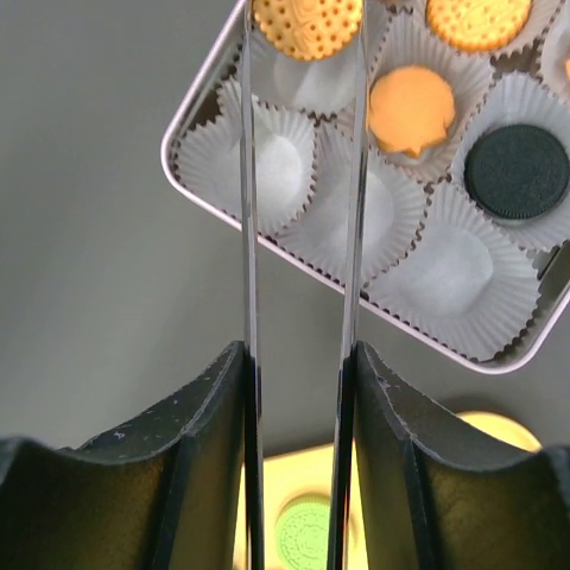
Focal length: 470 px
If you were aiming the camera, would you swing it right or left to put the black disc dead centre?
right

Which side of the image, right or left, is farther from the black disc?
left

